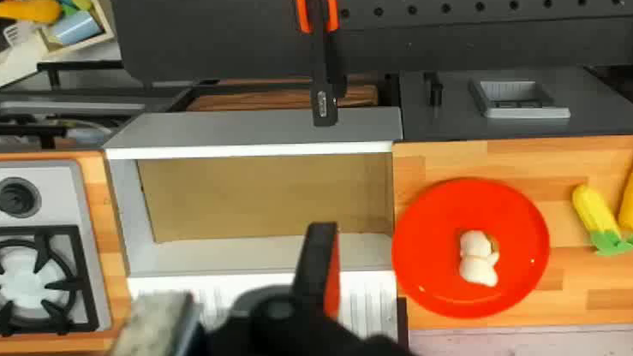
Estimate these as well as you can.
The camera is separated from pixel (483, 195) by 70.5 centimetres.
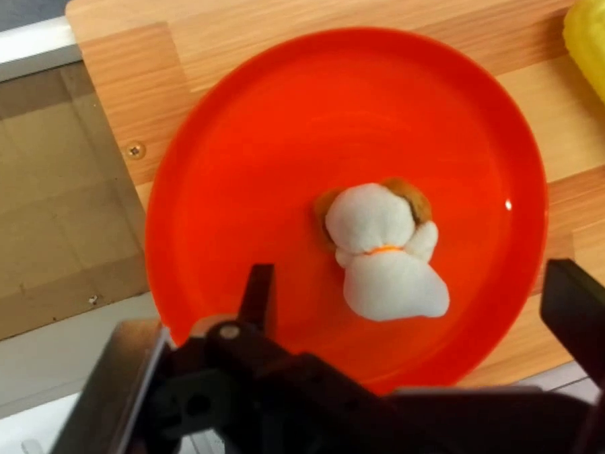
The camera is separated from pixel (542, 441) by 7.8 centimetres.
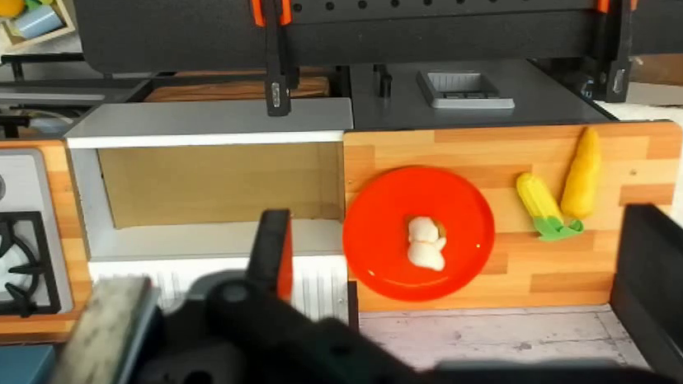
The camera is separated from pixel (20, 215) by 75.8 centimetres.
